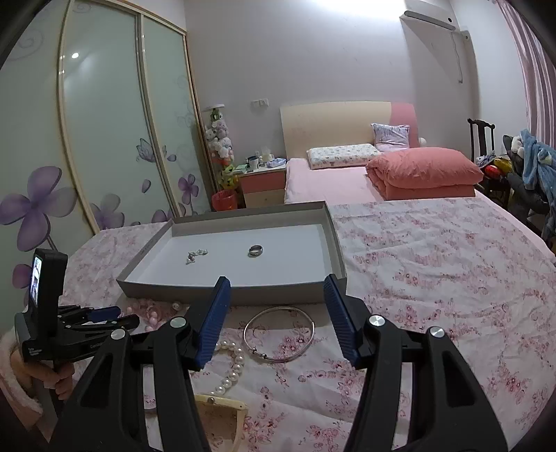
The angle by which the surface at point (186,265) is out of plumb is 88°.
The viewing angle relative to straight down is 62°.
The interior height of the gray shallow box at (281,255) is 3.1 centimetres.
